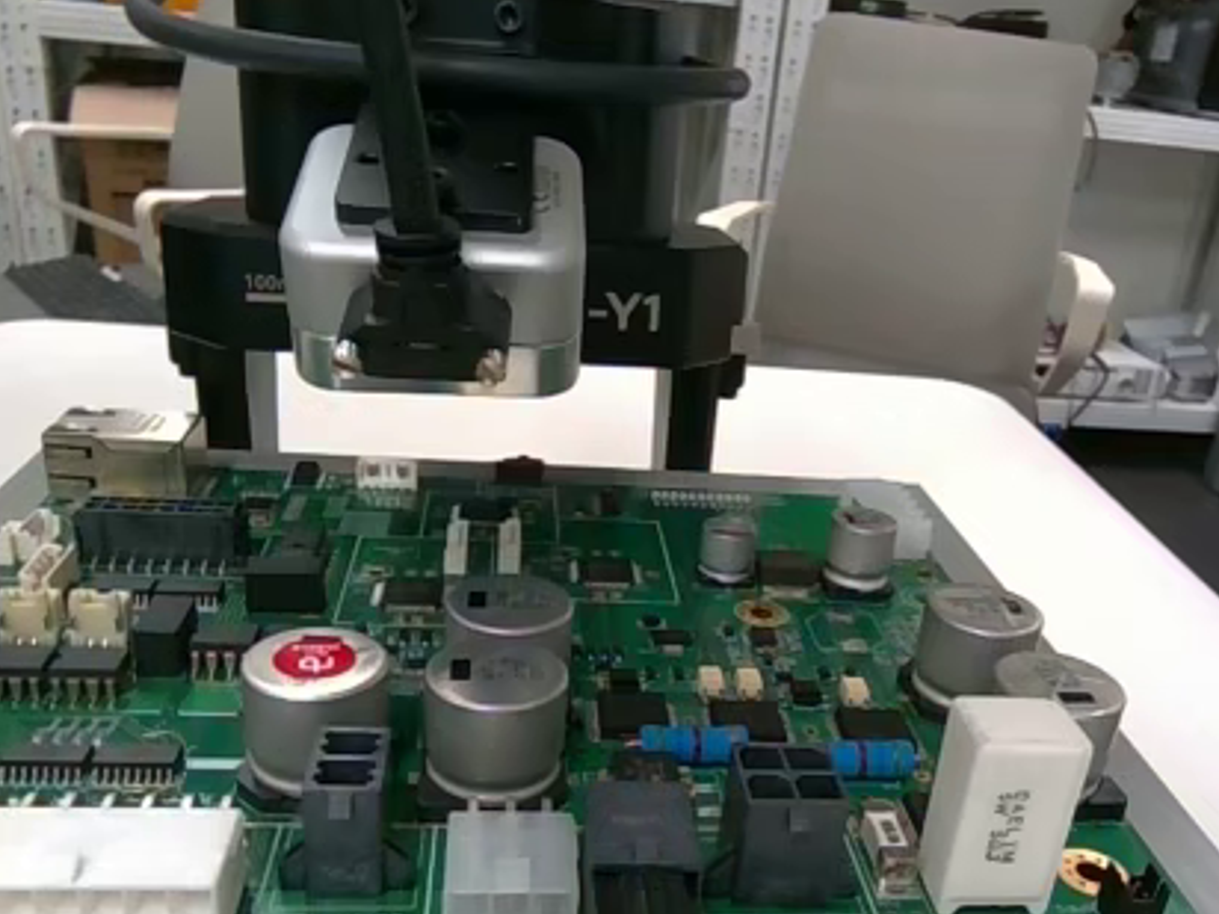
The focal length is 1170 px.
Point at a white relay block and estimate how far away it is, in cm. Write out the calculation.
Location: (1004, 794)
Endpoints: (983, 903), (1028, 701)
Size in pixels = √((1028 − 983)² + (903 − 701)²) = 207 px
Physical size ≈ 2.4 cm
Depth = focal length × physical size / size in pixels = 1170 × 2.4 / 207 = 13.6 cm
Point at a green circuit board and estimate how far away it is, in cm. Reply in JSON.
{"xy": [655, 536], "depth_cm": 22.5}
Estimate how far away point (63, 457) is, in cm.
21.5
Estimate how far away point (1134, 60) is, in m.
2.698
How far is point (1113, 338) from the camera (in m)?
2.948
